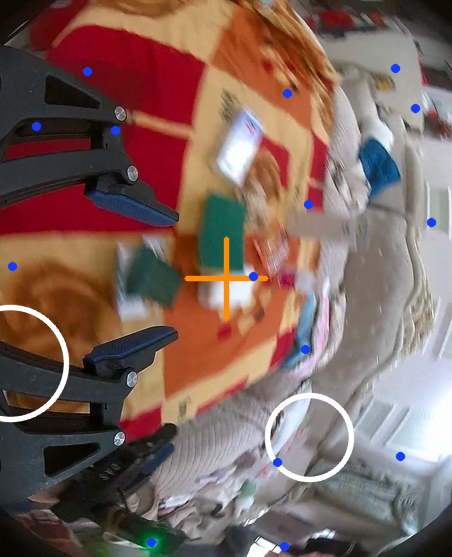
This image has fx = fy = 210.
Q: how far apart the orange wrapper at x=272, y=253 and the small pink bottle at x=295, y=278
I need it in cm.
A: 9.9 cm.
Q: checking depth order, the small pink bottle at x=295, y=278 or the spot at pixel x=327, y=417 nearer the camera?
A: The small pink bottle at x=295, y=278.
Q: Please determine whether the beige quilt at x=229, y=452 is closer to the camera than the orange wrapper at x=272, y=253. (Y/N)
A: N.
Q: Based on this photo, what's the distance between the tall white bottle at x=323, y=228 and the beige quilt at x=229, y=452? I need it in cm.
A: 111.3 cm.
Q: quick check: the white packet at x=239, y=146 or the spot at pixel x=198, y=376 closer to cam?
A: The white packet at x=239, y=146.
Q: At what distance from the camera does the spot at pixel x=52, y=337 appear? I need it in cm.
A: 16.0 cm.
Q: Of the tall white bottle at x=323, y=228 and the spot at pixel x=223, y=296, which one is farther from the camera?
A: The tall white bottle at x=323, y=228.
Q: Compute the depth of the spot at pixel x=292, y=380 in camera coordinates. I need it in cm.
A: 117.6 cm.
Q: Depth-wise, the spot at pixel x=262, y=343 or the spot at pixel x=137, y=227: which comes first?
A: The spot at pixel x=137, y=227.
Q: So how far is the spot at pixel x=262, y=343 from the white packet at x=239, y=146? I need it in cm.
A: 41.1 cm.
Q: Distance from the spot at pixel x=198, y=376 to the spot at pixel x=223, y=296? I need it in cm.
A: 15.5 cm.
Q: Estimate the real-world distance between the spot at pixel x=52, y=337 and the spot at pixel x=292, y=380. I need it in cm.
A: 132.3 cm.
